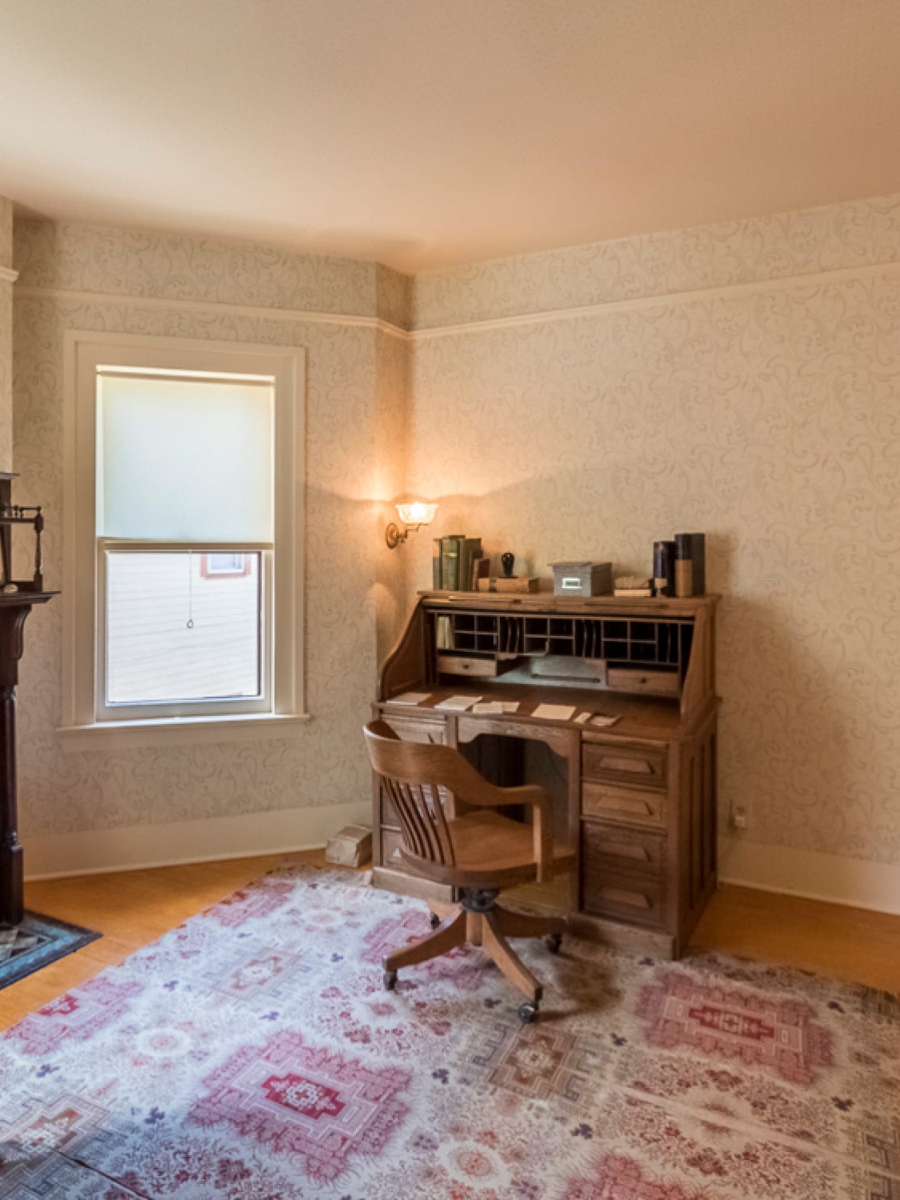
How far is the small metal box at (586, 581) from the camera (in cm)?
321.9
